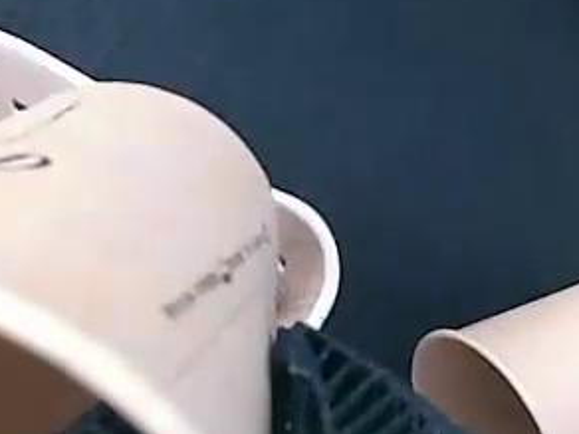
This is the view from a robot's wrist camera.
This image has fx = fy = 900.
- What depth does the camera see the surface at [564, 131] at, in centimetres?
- I'd estimate 38.0cm.
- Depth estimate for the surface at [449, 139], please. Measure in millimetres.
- 371mm from the camera.
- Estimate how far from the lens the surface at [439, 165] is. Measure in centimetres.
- Depth: 36.8cm.
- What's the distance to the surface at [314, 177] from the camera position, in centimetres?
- I'd estimate 35.9cm.
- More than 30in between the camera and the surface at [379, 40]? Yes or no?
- no
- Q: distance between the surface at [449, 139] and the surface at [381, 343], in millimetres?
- Approximately 90mm.
